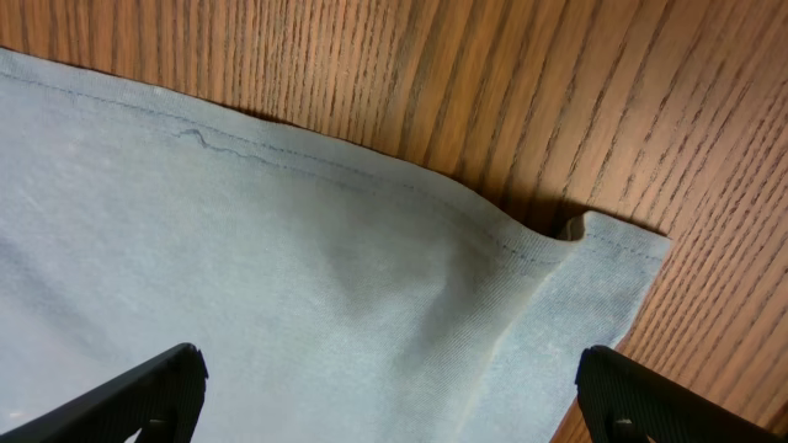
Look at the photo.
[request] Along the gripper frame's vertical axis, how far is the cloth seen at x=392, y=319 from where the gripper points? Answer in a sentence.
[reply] It's 0.040 m down in the gripper's frame.
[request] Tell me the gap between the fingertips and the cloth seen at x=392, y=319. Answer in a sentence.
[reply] I estimate 0.078 m.
